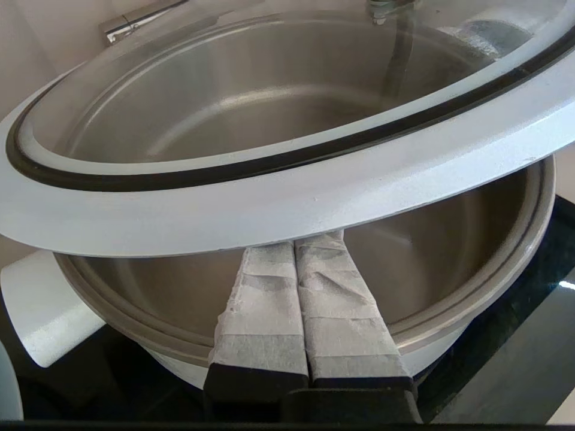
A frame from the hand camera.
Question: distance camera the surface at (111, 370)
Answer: Approximately 0.274 metres.

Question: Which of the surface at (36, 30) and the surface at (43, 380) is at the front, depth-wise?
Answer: The surface at (43, 380).

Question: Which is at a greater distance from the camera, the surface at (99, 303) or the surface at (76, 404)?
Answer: The surface at (76, 404).

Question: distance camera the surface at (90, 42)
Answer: Approximately 0.364 metres.

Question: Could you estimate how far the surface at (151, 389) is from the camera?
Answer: Approximately 0.265 metres.

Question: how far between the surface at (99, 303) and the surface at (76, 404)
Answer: Approximately 0.138 metres.

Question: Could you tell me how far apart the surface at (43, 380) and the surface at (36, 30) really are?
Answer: Approximately 0.298 metres.

